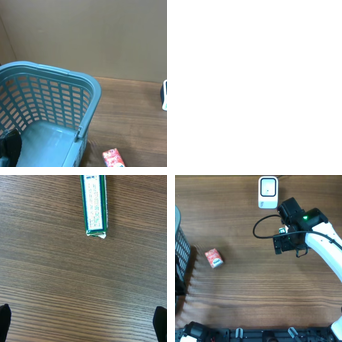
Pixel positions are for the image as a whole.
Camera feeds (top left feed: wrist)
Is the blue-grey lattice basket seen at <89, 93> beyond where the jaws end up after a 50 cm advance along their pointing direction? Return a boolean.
false
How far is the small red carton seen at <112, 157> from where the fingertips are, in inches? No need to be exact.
Distance is 17 in.
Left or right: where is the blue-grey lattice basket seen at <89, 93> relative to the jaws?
I'm going with left.
